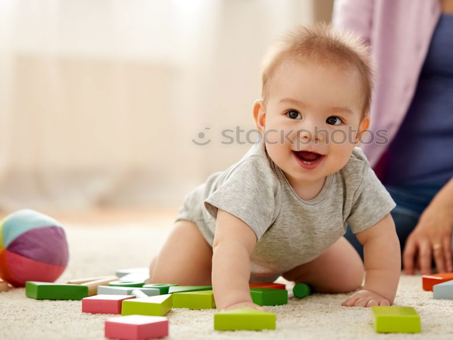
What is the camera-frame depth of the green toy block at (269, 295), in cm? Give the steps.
Opposite edges: (251, 296), (288, 298)
Actual size parallel to the image plane: about 3.9 cm
Apparent size = sqrt((288 - 251)^2 + (298 - 296)^2) = 37 px
Focal length: about 1690 px
Depth = focal length * actual size / apparent size = 1690 * 3.9 / 37 = 178.1 cm
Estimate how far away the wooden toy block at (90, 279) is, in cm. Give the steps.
Opposite edges: (66, 283), (115, 277)
Actual size parallel to the image plane: about 5.5 cm
Apparent size = sqrt((115 - 66)^2 + (283 - 277)^2) = 49 px
Depth = focal length * actual size / apparent size = 1690 * 5.5 / 49 = 189.7 cm
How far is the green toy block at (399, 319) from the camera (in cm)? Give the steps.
Opposite edges: (372, 320), (421, 320)
Actual size parallel to the image plane: about 4.7 cm
Apparent size = 421 - 372 = 49 px
Depth = focal length * actual size / apparent size = 1690 * 4.7 / 49 = 162.1 cm
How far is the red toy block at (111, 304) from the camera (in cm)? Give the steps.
Opposite edges: (84, 298), (134, 298)
Actual size parallel to the image plane: about 5.1 cm
Apparent size = 134 - 84 = 50 px
Depth = focal length * actual size / apparent size = 1690 * 5.1 / 50 = 172.4 cm
